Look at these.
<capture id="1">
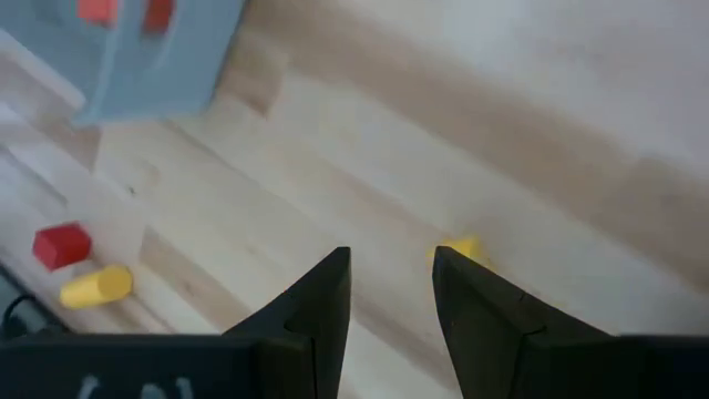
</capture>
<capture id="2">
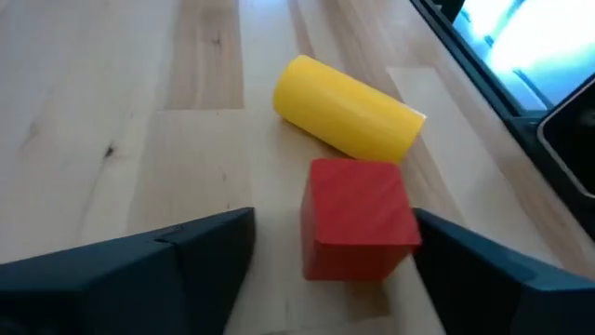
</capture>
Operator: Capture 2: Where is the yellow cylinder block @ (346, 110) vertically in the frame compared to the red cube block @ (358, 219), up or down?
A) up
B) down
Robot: A
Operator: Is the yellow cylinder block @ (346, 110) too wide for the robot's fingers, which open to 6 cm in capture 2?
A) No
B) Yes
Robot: A
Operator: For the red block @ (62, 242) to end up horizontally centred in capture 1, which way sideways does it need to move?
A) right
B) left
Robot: A
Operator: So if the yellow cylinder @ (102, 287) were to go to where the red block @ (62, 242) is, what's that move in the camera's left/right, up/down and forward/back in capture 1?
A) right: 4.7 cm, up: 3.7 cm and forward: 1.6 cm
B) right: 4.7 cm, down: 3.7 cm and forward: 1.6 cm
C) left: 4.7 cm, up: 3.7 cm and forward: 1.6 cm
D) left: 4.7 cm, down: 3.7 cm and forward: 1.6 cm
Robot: C
